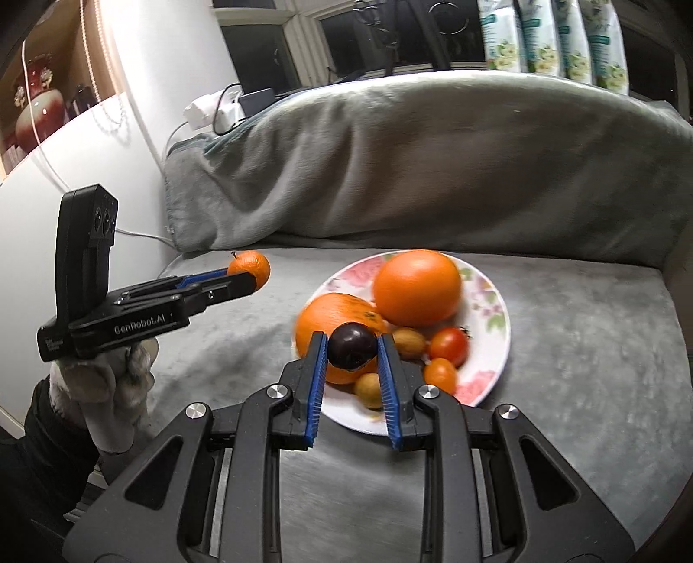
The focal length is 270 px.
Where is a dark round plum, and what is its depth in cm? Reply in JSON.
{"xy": [352, 347], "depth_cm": 11.5}
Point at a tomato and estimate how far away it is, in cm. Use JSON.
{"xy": [448, 343], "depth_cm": 18.1}
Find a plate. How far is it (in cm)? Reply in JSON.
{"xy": [482, 313], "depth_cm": 19.9}
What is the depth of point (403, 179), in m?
0.254
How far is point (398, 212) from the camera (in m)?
0.283
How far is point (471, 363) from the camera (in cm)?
17.6
